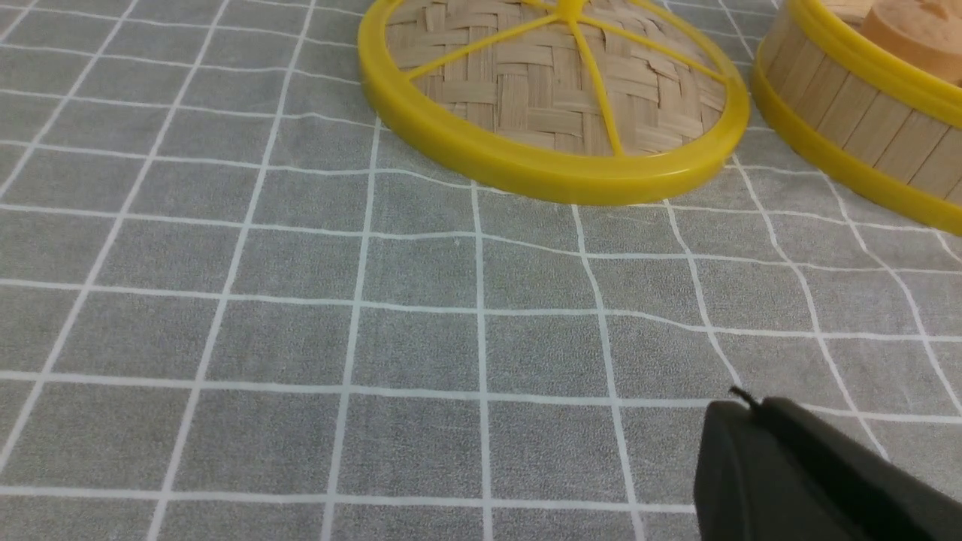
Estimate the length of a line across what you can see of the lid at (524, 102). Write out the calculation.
Actual span ≈ 20.9 cm
Endpoints: (370, 102), (749, 102)
Span in pixels = 749 - 370 = 379 px
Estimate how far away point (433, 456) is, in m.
0.218
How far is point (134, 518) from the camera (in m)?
0.190
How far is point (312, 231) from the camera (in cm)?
27.9
